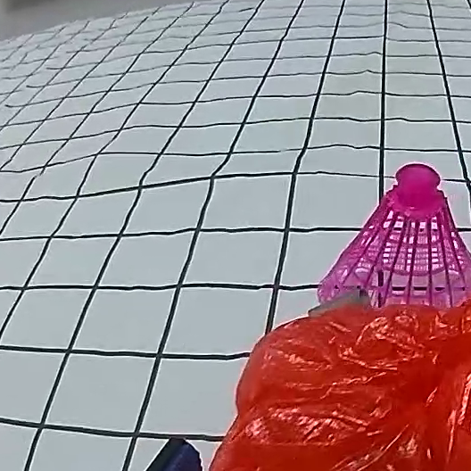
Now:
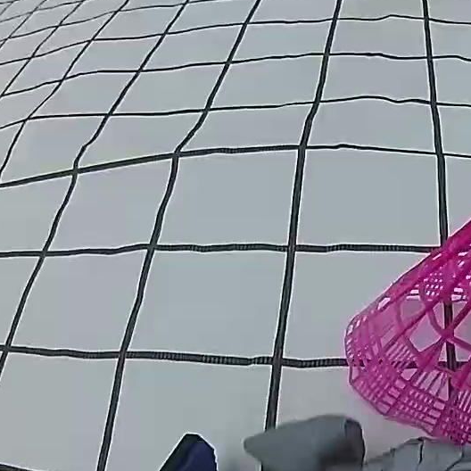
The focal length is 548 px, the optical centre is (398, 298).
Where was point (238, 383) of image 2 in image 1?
[252, 298]
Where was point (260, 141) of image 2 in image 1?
[267, 172]
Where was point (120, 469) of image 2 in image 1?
[175, 345]
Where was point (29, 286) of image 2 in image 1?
[111, 253]
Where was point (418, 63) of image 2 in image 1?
[374, 124]
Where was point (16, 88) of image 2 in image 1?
[80, 135]
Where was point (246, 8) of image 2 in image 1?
[254, 85]
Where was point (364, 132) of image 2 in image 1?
[335, 166]
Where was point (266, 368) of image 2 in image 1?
[269, 290]
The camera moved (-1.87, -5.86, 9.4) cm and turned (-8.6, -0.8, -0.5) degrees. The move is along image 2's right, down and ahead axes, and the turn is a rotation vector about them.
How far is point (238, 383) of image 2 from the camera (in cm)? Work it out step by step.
Same point in image 1: (252, 298)
Lens distortion: too large to triangulate
Depth by eye ≈ 14.1 cm
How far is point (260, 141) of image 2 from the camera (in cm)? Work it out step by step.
Same point in image 1: (267, 172)
Lens distortion: too large to triangulate
Depth by eye ≈ 19.5 cm
